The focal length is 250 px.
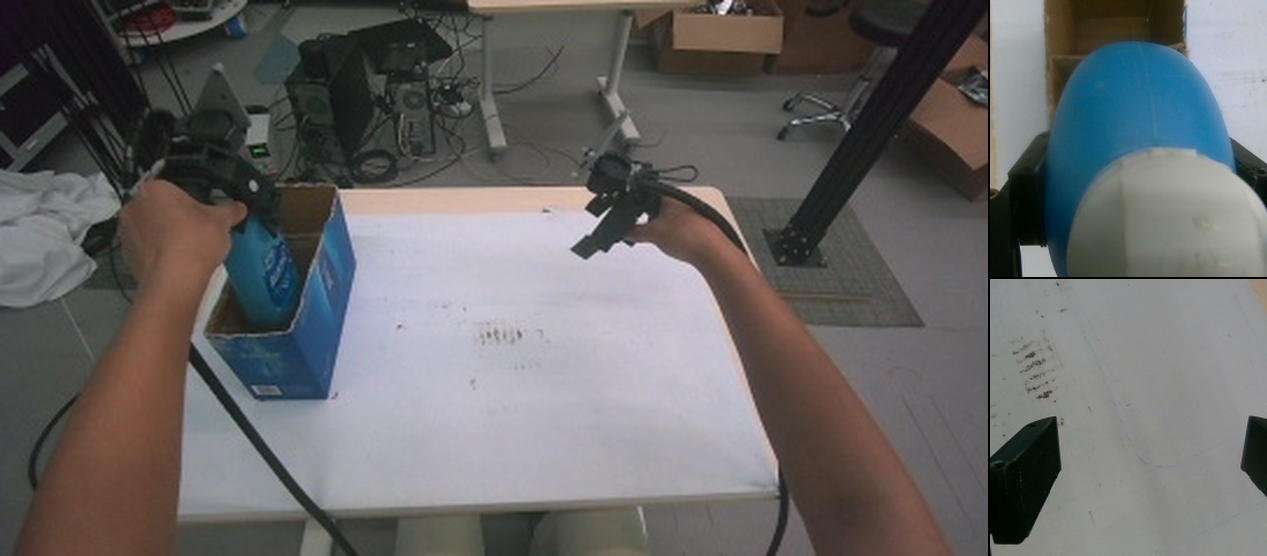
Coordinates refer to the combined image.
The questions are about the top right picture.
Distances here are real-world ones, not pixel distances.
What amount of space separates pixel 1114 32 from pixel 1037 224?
301mm

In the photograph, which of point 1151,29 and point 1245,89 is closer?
point 1151,29

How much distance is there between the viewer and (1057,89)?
0.605 feet

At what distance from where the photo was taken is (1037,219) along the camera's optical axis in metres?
0.09

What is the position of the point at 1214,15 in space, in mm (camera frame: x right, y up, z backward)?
(113, 164, -343)

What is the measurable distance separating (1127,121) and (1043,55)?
0.30m

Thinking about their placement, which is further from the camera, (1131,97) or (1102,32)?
(1102,32)

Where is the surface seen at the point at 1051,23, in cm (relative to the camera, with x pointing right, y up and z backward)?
(-5.7, 8.5, -18.0)

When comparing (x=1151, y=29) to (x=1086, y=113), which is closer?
(x=1086, y=113)

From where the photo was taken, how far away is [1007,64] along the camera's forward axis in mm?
340

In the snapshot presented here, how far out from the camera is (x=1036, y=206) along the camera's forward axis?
0.09 m

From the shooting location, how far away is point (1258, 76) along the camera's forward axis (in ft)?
1.14

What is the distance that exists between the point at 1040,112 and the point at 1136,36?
16.7 centimetres

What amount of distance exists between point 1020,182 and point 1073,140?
24 millimetres

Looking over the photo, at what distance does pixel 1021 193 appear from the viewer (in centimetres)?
8.4

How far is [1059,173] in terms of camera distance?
83 mm

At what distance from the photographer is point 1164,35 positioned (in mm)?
239

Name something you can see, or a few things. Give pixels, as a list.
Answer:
- white cap (1174, 222)
